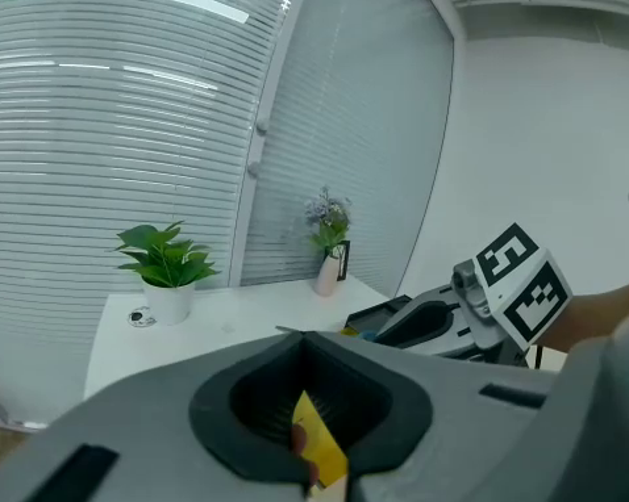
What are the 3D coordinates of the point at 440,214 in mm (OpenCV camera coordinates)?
(764, -209, 1094)

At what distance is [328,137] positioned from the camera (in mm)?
567

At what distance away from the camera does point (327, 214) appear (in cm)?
49.1

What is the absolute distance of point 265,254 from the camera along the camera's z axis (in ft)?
1.917

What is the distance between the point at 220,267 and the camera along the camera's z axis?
512mm

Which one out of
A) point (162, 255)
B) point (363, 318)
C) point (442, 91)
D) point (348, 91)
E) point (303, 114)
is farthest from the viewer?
point (442, 91)

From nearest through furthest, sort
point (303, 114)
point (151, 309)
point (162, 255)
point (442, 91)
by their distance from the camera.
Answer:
point (162, 255), point (151, 309), point (303, 114), point (442, 91)

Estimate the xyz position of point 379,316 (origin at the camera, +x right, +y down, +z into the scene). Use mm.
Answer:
(157, 157, 461)

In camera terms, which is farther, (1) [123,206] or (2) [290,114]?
(2) [290,114]

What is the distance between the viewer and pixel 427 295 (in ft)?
0.739

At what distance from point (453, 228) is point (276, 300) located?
3.561 feet

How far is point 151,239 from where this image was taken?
10.00 inches

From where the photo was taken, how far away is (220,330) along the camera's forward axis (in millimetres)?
369

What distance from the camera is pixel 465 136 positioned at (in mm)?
933

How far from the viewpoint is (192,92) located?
1.034ft

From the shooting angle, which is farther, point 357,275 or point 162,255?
point 357,275

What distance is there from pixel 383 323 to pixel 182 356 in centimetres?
41.2

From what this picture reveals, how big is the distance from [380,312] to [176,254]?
18.35 inches

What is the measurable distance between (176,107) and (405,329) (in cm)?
58.0

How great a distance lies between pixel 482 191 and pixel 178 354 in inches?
56.45

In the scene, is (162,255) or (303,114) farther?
(303,114)

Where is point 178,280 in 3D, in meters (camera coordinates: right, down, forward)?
(-0.248, 0.058, 0.317)

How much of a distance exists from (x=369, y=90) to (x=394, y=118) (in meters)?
0.188
